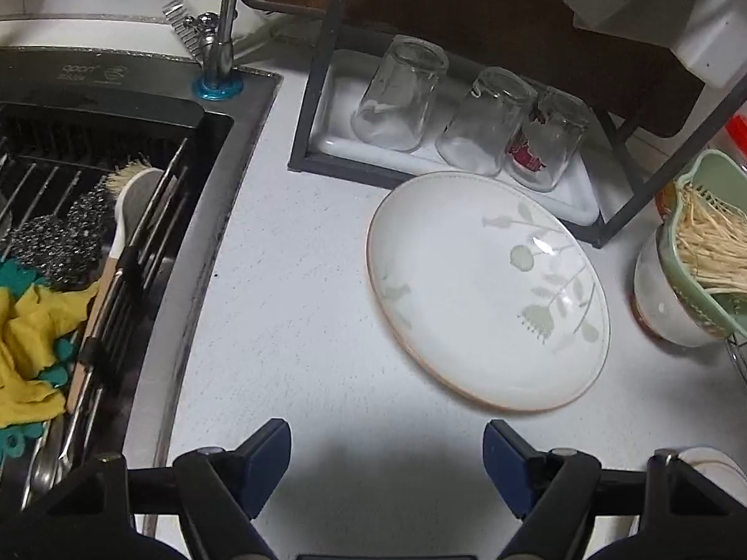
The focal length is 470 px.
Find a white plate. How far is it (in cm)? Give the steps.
Position in the image: (486, 288)
Opposite edges: (389, 193), (585, 389)
Apparent size = √((585 - 389)² + (389 - 193)²) = 277 px
True size ≈ 18.2 cm
Distance from the camera = focal length × true size / apparent size = 470 × 18.2 / 277 = 30.9 cm
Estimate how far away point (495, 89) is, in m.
0.33
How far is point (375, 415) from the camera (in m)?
0.26
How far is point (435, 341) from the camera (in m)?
0.30
